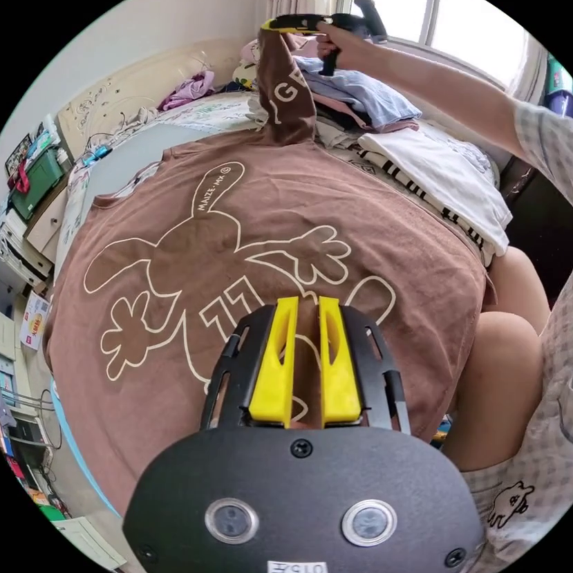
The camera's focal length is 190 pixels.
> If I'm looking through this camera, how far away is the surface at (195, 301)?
approx. 213 mm
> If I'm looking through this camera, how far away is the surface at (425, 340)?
approx. 169 mm
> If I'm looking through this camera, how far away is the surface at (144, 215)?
approx. 305 mm
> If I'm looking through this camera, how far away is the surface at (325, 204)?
approx. 276 mm
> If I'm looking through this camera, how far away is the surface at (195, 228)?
approx. 272 mm
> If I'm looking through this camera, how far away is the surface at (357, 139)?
approx. 395 mm
